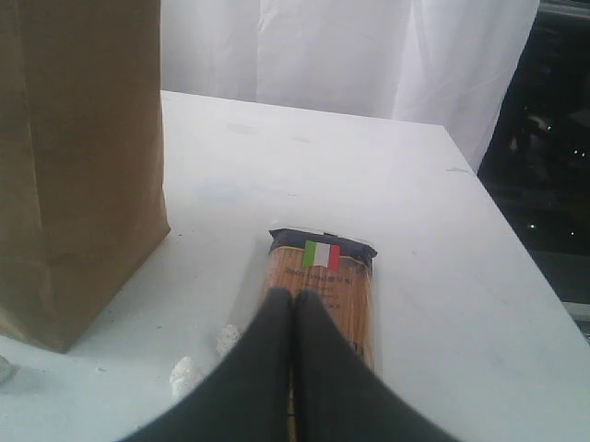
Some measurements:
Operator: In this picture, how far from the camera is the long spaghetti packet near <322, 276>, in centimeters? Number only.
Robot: 33.6
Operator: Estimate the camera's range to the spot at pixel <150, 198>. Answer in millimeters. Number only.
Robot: 351
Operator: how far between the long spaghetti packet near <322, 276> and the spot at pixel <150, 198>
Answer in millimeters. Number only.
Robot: 145
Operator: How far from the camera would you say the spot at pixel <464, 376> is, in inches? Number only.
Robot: 12.2
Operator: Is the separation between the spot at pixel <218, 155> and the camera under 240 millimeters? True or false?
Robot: False.
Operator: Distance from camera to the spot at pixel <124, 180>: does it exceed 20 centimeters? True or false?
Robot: True.
